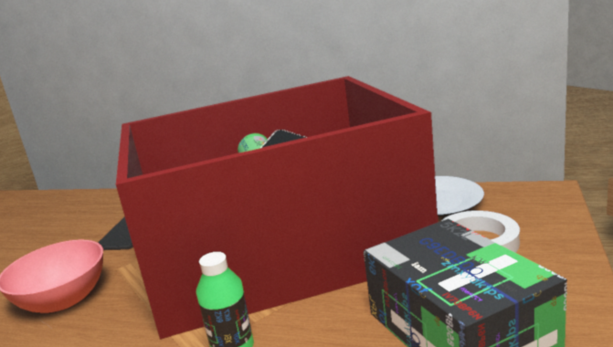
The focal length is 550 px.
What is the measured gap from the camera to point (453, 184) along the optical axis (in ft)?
3.29

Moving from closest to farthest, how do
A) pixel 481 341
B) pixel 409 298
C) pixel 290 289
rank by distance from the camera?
pixel 481 341 → pixel 409 298 → pixel 290 289

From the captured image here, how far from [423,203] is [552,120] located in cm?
56.6

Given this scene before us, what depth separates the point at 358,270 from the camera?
0.76m

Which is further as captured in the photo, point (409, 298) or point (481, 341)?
point (409, 298)

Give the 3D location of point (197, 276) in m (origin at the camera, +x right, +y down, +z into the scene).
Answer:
(-0.138, 0.130, 0.696)

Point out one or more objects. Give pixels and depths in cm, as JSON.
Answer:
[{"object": "bowl", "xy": [51, 274], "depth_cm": 87.2}, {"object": "box", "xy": [467, 304], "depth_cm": 54.7}, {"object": "bottle", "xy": [224, 309], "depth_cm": 62.9}]

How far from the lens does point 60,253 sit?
0.88m

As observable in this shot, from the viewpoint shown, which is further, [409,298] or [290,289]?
[290,289]

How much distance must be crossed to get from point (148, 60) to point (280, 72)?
0.35m

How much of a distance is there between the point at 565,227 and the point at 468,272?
31.8cm

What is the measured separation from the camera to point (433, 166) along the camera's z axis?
0.74m

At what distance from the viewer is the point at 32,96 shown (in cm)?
151.3

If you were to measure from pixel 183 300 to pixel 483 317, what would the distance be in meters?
0.37

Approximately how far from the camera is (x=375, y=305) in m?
0.68

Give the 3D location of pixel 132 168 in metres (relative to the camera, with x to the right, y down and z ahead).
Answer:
(-0.241, -0.007, 0.756)

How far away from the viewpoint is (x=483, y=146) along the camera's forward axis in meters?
1.23

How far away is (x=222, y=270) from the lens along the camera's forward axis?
629 millimetres
